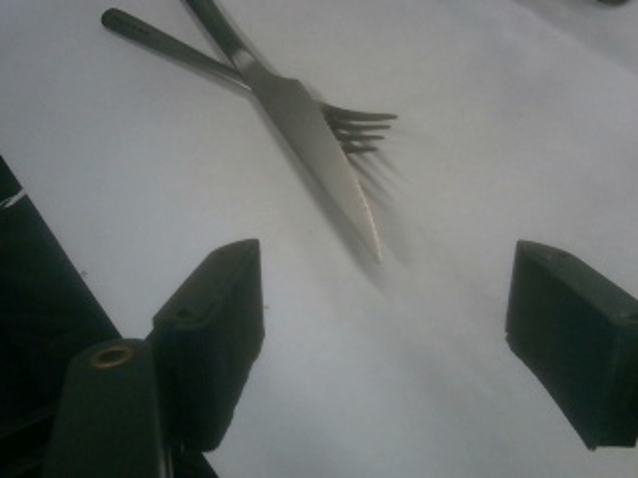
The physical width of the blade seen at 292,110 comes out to 16 mm.
